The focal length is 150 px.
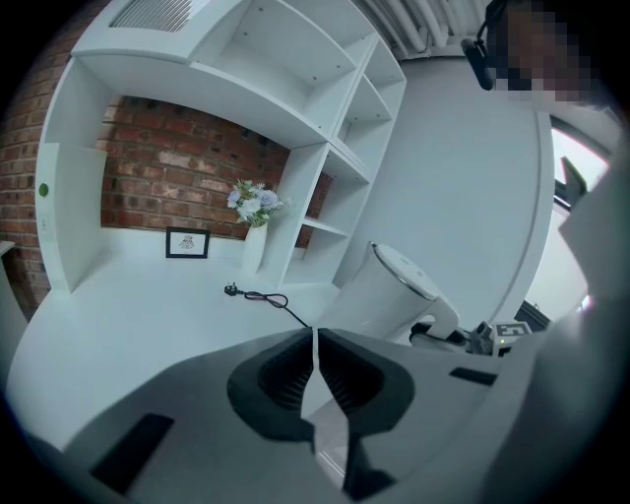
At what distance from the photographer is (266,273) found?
22.24 inches

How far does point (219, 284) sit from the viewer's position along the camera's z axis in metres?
0.411

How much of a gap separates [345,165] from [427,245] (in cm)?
56.1

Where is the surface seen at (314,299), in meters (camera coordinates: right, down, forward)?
(-0.001, 0.176, 0.537)

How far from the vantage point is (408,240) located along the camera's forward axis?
724 millimetres

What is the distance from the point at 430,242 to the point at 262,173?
2.839 ft

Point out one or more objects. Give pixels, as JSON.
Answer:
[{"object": "brick wall", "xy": [158, 167]}]

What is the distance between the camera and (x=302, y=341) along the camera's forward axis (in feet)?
0.297

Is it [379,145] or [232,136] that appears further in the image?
[379,145]

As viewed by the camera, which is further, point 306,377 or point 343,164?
point 343,164

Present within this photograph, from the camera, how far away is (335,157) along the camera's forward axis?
1.451 feet

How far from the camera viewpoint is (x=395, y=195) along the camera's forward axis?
2.597 ft

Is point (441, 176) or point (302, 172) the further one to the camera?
point (441, 176)

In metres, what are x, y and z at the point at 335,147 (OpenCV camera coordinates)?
(0.064, -0.329, 0.406)

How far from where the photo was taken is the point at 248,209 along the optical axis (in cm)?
39.7

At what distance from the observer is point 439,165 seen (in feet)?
1.990

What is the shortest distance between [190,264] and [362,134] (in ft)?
3.063

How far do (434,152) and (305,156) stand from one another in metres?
0.782
